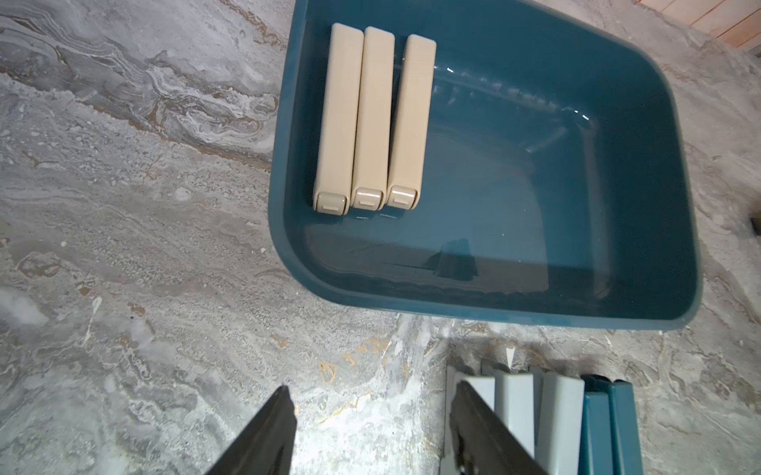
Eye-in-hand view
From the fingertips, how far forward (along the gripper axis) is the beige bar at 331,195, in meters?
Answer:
Approximately 0.127 meters.
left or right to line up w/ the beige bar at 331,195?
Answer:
Should be left.
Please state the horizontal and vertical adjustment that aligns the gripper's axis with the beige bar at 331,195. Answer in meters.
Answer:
The gripper should go 0.032 meters to the left and 0.028 meters up.
